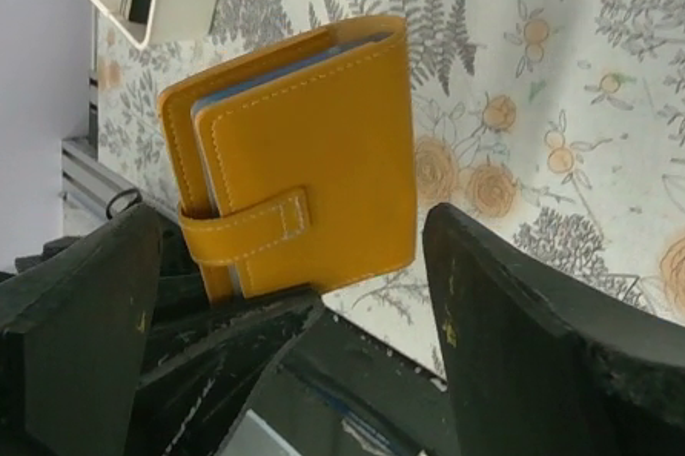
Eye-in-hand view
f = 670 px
- How much is the width of the wallet (cm)? Format: JSON
- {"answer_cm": 7.7}
